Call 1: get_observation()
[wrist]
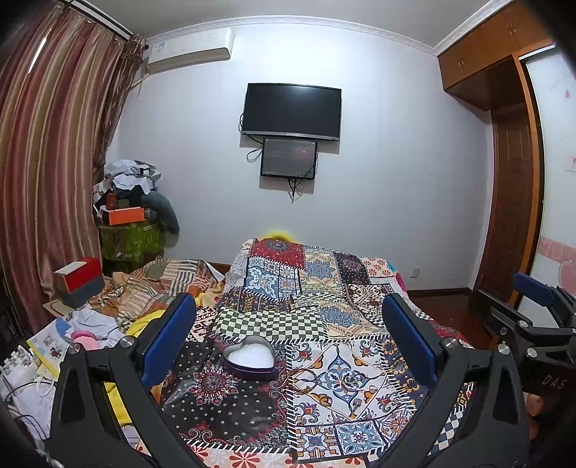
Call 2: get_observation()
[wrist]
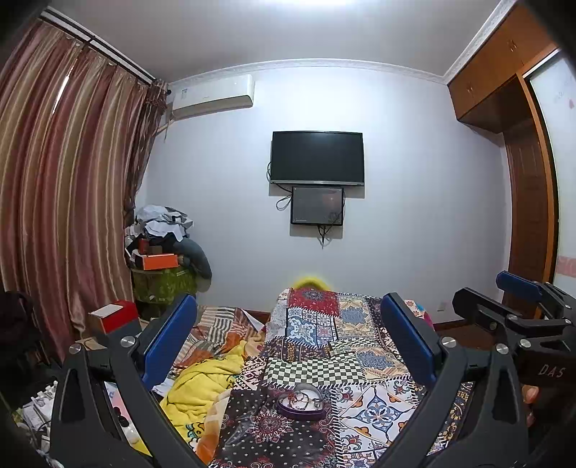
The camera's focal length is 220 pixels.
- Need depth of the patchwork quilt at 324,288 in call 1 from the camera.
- 2.7 feet.
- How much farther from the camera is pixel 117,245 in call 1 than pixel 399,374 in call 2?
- 2.8 feet.
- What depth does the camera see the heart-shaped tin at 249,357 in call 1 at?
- 1.2 feet.
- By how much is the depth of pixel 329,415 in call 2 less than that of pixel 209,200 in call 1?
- 4.4 feet.
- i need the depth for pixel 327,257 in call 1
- 3.3 feet.
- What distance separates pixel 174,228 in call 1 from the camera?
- 5.5 feet.
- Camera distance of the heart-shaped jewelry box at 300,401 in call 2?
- 1.2 feet.
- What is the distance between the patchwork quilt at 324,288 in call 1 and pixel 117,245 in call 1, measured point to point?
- 4.9 feet.
